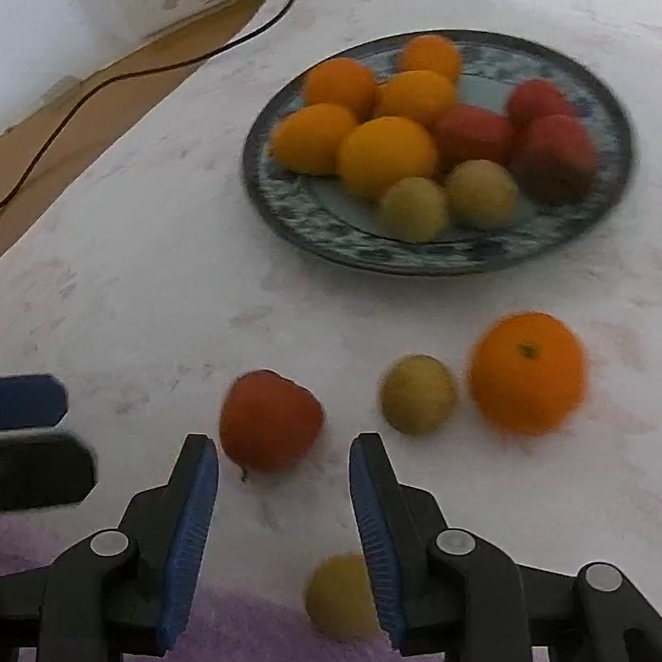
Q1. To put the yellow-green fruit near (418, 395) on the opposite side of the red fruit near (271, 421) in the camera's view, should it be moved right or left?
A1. left

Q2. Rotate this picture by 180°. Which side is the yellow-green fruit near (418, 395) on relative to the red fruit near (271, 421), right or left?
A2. left

